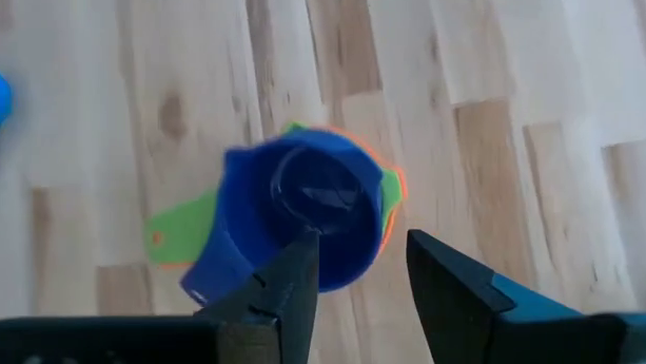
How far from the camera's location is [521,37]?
0.233 meters

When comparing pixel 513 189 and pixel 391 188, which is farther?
pixel 513 189

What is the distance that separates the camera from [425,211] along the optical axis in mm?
227

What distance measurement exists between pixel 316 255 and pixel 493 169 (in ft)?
0.593

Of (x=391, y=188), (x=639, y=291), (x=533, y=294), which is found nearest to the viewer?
(x=533, y=294)

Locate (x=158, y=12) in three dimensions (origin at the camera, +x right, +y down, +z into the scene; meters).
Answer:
(-0.124, -0.128, 0.262)

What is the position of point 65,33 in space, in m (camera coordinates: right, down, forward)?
(-0.197, -0.114, 0.268)

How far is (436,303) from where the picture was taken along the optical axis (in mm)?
80

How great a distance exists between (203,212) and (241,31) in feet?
0.481

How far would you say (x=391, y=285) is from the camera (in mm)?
224

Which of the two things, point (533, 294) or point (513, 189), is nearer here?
point (533, 294)

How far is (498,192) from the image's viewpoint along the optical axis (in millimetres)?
223

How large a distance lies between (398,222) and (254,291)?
0.570 feet

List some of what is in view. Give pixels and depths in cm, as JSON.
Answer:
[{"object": "purple cup", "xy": [306, 223], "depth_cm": 19.2}]

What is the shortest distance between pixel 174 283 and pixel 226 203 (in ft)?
0.381

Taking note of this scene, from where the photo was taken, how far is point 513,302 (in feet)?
0.198

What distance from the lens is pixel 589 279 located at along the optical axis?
0.212 metres

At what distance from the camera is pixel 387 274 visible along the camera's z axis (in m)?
0.225
